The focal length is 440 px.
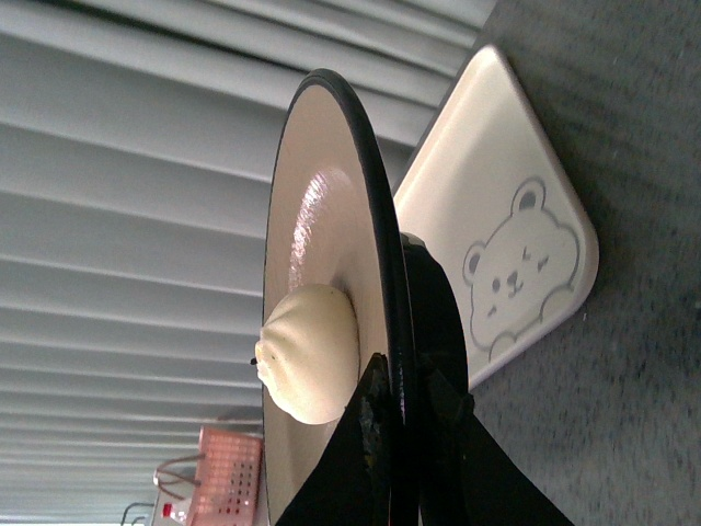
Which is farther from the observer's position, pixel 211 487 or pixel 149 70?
pixel 211 487

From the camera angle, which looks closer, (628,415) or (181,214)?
(628,415)

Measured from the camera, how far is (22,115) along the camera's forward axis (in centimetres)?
45.8

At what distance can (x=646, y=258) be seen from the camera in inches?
7.78

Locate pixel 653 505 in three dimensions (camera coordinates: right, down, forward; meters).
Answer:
(0.122, 0.096, 0.175)

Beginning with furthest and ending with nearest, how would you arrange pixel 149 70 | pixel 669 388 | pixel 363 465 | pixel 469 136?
pixel 149 70, pixel 469 136, pixel 669 388, pixel 363 465

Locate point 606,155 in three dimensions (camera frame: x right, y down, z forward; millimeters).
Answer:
(137, -61, 232)

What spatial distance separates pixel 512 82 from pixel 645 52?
0.328 ft

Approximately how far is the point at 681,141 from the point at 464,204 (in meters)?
0.183

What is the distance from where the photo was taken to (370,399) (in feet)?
0.258

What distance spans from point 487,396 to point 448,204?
0.179 metres

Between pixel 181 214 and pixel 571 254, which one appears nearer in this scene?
pixel 571 254

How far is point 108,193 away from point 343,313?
51.4cm

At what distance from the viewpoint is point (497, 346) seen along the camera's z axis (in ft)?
0.937

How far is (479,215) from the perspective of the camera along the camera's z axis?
0.343 meters

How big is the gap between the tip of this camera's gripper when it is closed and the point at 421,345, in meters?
0.014

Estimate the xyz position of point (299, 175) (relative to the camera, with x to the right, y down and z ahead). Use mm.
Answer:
(-26, -46, 217)

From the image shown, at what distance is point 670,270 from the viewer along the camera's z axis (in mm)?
186

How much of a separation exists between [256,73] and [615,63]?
32.2cm

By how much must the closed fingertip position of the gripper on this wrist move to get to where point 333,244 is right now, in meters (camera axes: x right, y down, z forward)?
(-0.016, -0.033, 0.097)

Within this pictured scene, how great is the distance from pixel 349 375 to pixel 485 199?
0.224 m

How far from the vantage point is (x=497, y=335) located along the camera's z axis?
0.949 ft

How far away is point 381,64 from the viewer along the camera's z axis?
0.424m

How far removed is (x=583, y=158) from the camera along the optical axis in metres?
0.247

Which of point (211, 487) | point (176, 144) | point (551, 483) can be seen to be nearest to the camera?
point (551, 483)

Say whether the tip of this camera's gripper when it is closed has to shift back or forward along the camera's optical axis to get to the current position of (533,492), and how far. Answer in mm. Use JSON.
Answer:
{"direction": "back", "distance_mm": 39}

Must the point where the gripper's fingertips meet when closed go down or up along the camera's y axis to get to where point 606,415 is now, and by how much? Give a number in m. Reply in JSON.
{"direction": "down", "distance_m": 0.047}
